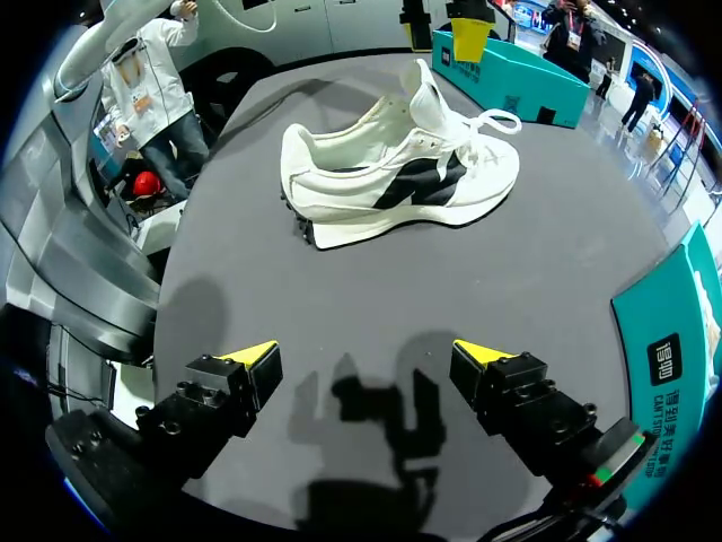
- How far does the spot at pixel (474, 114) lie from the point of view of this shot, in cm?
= 38.3
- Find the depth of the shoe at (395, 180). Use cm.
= 19.8
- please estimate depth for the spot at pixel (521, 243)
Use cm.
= 23.8
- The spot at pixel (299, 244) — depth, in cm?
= 27.0
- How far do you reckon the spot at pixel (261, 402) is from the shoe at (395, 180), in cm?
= 18.8
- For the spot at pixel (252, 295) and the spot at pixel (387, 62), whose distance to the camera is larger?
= spot at pixel (387, 62)
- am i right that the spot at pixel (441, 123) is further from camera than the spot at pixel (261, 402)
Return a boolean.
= True
